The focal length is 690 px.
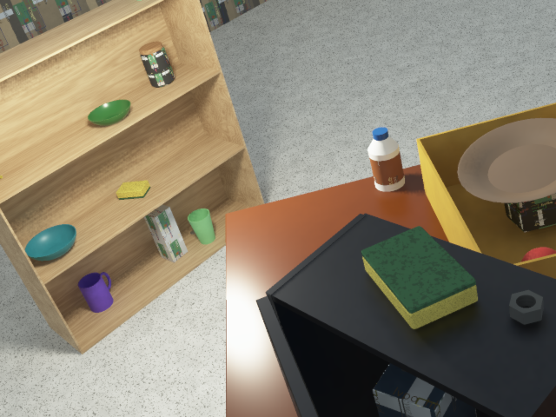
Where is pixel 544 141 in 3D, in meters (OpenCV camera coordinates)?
(0.453, -0.114, 1.168)

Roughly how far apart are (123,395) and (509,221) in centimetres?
126.1

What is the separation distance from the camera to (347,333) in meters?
0.632

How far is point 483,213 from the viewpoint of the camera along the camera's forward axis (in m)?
1.224

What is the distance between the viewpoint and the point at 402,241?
0.678 m

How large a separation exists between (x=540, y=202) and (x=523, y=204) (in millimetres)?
28

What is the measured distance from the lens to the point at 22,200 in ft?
7.038

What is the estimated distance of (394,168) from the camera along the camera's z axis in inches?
52.52

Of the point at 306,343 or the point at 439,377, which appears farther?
the point at 306,343

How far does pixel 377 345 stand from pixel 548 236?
0.635 metres

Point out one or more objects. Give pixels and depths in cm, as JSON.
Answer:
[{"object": "sponge", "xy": [419, 276], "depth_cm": 63.1}, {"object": "bottle", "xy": [386, 161], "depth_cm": 132.2}, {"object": "nut", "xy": [526, 301], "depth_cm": 60.0}, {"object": "plate", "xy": [512, 162], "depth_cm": 116.4}]

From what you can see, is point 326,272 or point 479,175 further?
point 479,175

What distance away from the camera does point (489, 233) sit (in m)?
1.175

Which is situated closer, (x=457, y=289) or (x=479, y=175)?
(x=457, y=289)

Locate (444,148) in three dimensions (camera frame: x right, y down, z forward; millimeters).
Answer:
(308, -112, 1272)

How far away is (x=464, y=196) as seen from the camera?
4.195 feet

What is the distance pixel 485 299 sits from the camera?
623mm

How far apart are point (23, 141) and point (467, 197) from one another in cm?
141.1
